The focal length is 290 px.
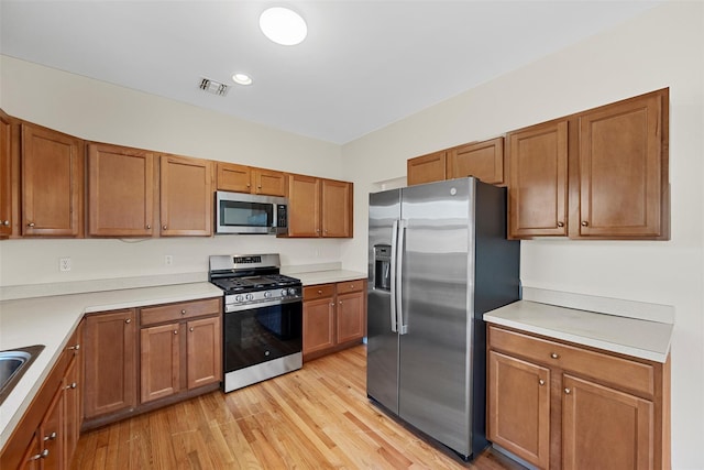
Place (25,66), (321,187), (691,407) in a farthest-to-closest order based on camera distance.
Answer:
(321,187) > (25,66) > (691,407)

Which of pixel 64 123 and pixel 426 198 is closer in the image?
pixel 426 198

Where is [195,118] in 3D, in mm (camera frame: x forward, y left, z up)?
(3039, 1653, 1230)

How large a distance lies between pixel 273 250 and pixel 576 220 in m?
3.02

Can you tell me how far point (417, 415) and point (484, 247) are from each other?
130cm

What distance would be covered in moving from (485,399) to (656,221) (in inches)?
55.0

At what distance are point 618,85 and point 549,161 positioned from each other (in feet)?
2.16

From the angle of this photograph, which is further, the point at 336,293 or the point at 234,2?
the point at 336,293

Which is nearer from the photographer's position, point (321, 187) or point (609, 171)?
point (609, 171)

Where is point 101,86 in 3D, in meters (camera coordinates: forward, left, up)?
(2.54, 2.20, 1.31)

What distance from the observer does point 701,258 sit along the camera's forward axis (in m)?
1.58

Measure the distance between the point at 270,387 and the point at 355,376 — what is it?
0.84 m

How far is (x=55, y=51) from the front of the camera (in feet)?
6.96

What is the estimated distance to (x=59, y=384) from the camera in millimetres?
1387

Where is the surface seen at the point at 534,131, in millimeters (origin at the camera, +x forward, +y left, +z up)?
(1936, -1223, 695)

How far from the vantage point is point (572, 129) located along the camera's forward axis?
69.7 inches

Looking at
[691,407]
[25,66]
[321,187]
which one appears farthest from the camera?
[321,187]

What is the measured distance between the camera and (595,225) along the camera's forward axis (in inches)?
66.6

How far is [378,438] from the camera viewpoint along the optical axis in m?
2.06

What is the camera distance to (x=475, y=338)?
181cm

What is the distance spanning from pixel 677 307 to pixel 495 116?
177cm

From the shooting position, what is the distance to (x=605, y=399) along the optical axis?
1.42 metres

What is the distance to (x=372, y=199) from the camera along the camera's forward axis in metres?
2.44
